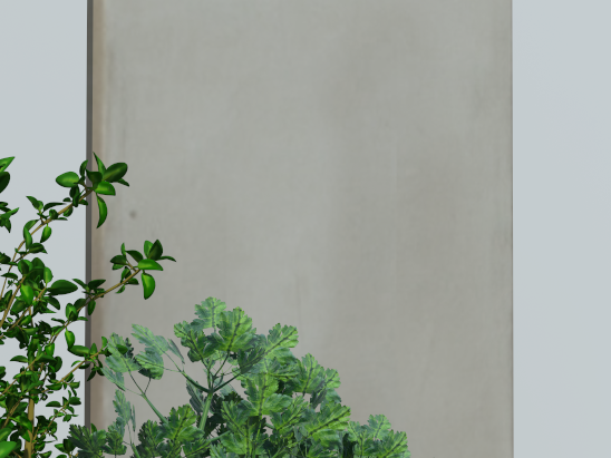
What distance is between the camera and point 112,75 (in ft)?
4.05

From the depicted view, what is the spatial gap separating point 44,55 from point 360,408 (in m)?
0.65

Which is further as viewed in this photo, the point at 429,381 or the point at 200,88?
the point at 429,381

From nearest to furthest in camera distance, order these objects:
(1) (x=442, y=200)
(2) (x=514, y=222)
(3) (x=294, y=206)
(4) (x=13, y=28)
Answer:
(4) (x=13, y=28) → (3) (x=294, y=206) → (1) (x=442, y=200) → (2) (x=514, y=222)

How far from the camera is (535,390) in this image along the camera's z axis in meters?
1.70

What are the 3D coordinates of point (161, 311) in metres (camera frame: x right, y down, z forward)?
(-0.18, 0.10, 1.30)

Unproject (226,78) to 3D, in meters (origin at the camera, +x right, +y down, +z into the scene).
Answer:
(-0.10, -0.20, 1.30)

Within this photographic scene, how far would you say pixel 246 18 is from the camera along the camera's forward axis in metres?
1.30

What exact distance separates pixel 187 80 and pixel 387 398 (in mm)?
543

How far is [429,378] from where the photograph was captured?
1491mm

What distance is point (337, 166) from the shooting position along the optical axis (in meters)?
1.38

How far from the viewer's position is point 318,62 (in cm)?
135

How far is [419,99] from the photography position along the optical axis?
1426 mm

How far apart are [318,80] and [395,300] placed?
1.12 feet

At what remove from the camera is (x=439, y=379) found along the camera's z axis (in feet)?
4.92

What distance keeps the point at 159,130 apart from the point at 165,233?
0.43ft

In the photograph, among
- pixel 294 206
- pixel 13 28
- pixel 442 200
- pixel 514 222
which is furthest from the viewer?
pixel 514 222

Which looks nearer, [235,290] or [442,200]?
[235,290]

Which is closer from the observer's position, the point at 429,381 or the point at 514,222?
the point at 429,381

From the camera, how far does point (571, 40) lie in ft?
5.41

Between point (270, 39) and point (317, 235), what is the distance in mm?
279

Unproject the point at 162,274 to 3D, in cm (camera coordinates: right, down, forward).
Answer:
(-18, 5, 130)

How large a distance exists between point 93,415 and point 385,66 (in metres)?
0.59
